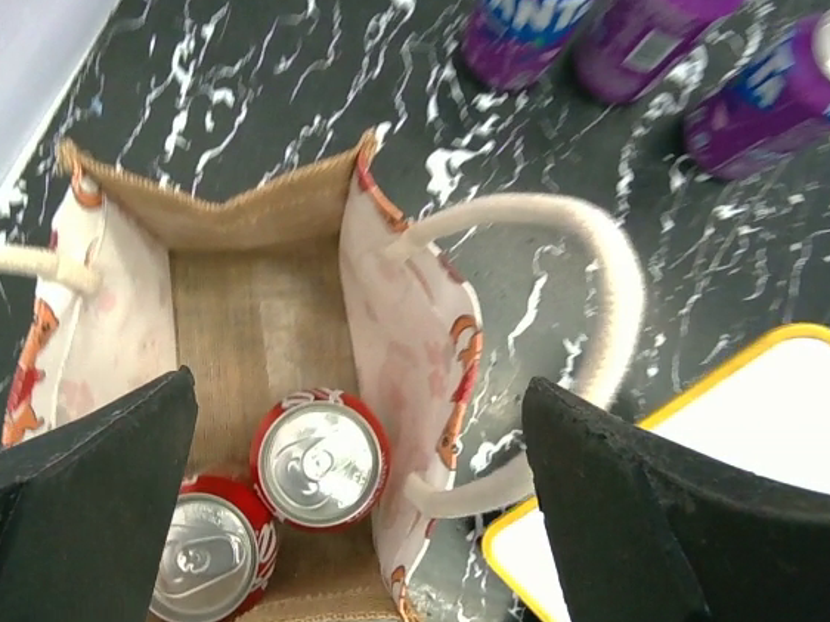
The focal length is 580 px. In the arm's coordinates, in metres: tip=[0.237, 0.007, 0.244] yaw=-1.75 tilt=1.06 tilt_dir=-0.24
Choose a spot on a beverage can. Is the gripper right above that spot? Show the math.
Beverage can: at (319, 458)
Going straight down, the gripper lands at: (336, 404)
Gap right in the image ≈ -0.007 m
Gap up in the image ≈ -0.024 m
Image right, in the arm's axes = (cos(yaw), sin(yaw)) = (cos(-1.75), sin(-1.75)) = (-0.178, -0.984)
Image up, in the arm's axes = (-sin(yaw), cos(yaw)) = (0.984, -0.178)
Move = gap right * image right + gap up * image up = -0.007 * (-0.178, -0.984) + (-0.024) * (0.984, -0.178) = (-0.022, 0.011) m
New position = tip + move = (0.237, 0.007) + (-0.022, 0.011) = (0.215, 0.018) m
Length of the move = sqrt((-0.022)^2 + 0.011^2) = 0.025 m
Lined up (within 0.02 m)? 0.025 >= 0.02, so no
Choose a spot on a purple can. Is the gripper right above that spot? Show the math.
Purple can: at (671, 0)
Going straight down, the gripper lands at: (336, 404)
Gap right in the image ≈ 0.181 m
Gap up in the image ≈ 0.219 m
Image right, in the arm's axes = (cos(yaw), sin(yaw)) = (cos(-1.75), sin(-1.75)) = (-0.178, -0.984)
Image up, in the arm's axes = (-sin(yaw), cos(yaw)) = (0.984, -0.178)
Move = gap right * image right + gap up * image up = 0.181 * (-0.178, -0.984) + 0.219 * (0.984, -0.178) = (0.183, -0.217) m
New position = tip + move = (0.237, 0.007) + (0.183, -0.217) = (0.420, -0.210) m
Length of the move = sqrt(0.183^2 + (-0.217)^2) = 0.284 m
Lined up (within 0.02 m)? 0.284 >= 0.02, so no
